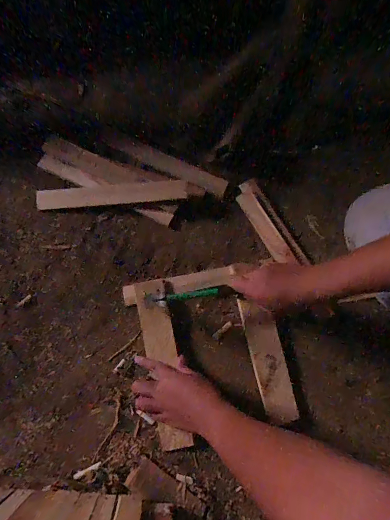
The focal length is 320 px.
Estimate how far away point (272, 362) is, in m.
0.559
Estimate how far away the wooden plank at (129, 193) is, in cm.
61.5
